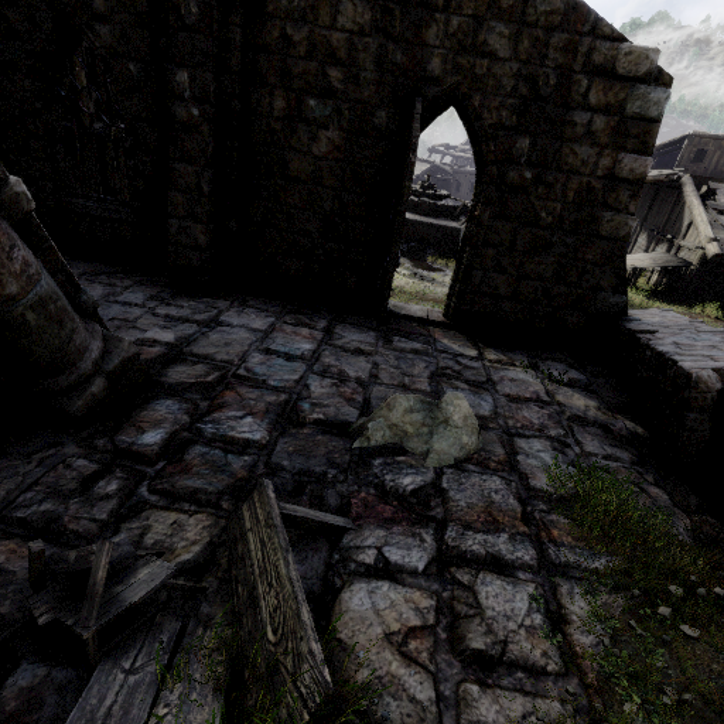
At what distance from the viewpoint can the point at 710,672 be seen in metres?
3.27

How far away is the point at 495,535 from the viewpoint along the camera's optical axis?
4337 mm

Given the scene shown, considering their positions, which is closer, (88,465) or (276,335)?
(88,465)

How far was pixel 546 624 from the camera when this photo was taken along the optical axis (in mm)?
3571

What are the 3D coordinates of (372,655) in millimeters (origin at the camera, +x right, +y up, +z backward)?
(74, -2087, -3138)

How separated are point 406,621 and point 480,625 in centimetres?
59

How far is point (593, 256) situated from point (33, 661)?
9.38 metres

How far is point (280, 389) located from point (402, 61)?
5774 millimetres

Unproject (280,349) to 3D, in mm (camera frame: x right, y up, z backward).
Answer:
(-1283, 170, -7126)

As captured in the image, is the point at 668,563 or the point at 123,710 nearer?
the point at 123,710

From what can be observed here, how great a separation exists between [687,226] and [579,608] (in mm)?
26859

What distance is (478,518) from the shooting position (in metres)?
4.50

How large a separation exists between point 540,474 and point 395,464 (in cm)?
177

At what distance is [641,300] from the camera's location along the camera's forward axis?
831 inches

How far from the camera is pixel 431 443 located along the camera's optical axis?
5352 mm

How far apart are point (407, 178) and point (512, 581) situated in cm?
595

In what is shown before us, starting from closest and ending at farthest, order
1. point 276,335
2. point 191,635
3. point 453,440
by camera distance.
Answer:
1. point 191,635
2. point 453,440
3. point 276,335

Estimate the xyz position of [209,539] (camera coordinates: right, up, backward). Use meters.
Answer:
(-1.29, -1.52, -3.79)

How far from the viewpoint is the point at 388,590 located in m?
3.62

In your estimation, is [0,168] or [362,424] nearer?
[0,168]

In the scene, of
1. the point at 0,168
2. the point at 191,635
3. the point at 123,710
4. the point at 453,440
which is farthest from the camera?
the point at 453,440

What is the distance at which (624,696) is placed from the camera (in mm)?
3089

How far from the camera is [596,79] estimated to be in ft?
24.2
